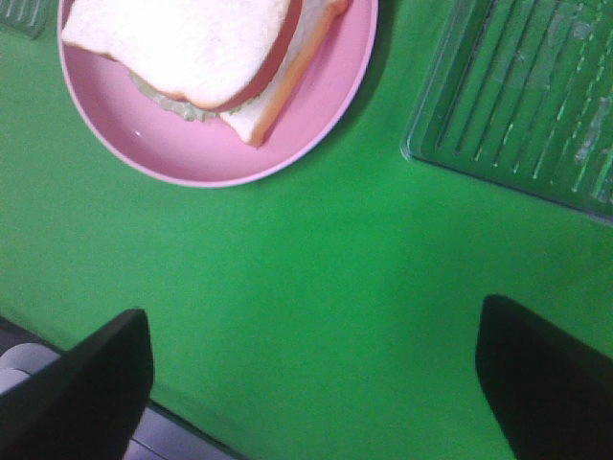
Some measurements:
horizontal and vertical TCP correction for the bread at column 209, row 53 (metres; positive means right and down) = [-0.049, -0.060]
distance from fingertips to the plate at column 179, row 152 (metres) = 0.219
